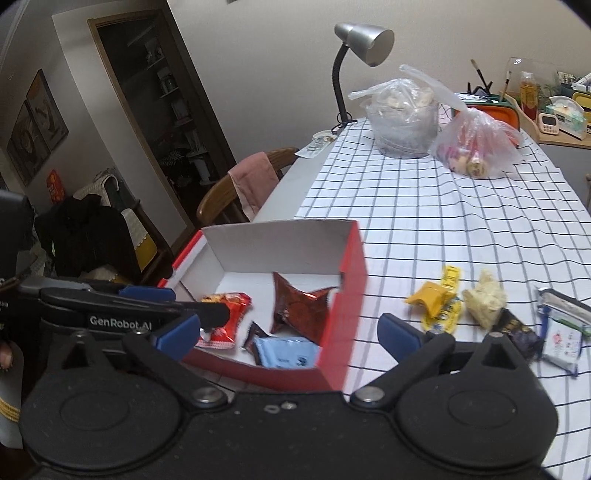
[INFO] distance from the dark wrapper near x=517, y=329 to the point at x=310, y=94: 106.4 cm
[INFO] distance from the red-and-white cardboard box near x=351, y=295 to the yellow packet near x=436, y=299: 11.1 cm
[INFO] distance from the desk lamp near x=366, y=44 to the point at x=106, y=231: 168.0 cm
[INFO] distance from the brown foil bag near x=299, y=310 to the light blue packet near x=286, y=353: 5.7 cm
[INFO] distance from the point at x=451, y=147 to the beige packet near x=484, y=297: 41.8 cm
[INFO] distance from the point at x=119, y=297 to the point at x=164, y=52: 298.6 cm
